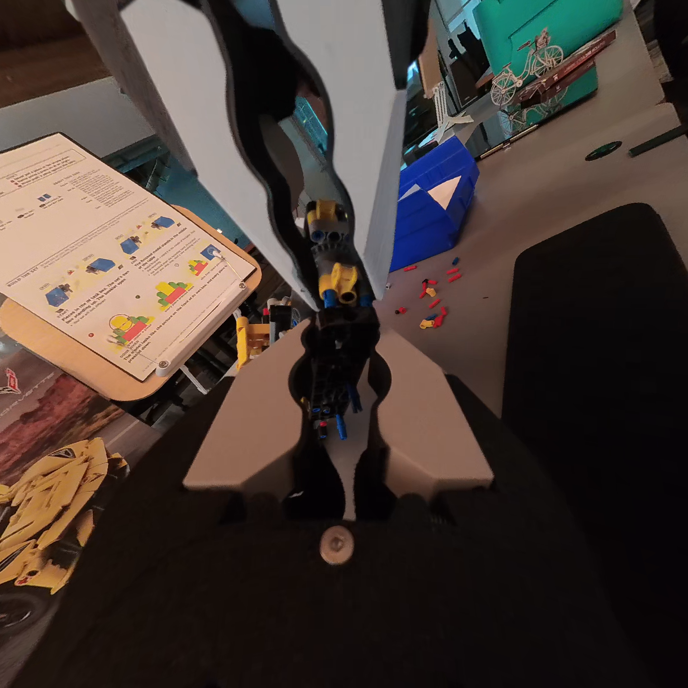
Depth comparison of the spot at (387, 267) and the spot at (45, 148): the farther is the spot at (45, 148).
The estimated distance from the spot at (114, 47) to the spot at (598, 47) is 42.8 inches.
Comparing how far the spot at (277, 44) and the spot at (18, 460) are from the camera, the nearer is the spot at (277, 44).
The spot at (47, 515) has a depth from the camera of 13.4 inches.
